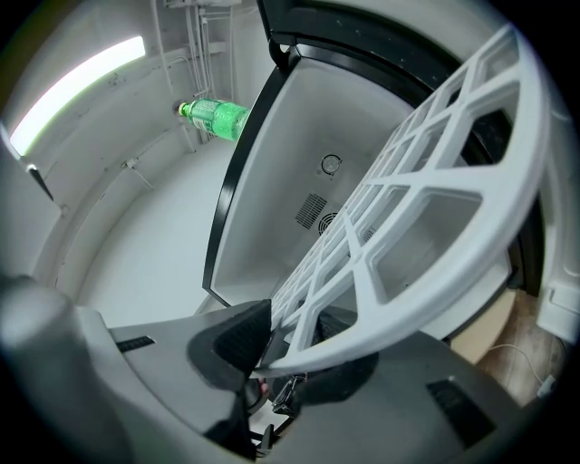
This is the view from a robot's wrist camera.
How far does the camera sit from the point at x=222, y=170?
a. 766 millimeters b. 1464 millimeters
b.
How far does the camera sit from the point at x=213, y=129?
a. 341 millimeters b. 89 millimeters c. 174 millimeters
c.
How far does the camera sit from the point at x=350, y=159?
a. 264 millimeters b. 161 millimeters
a.
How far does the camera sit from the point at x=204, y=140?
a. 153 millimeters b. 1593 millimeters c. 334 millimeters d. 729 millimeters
b.
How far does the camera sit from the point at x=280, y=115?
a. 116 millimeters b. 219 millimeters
a.
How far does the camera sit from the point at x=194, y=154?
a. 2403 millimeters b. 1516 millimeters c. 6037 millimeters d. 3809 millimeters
b.
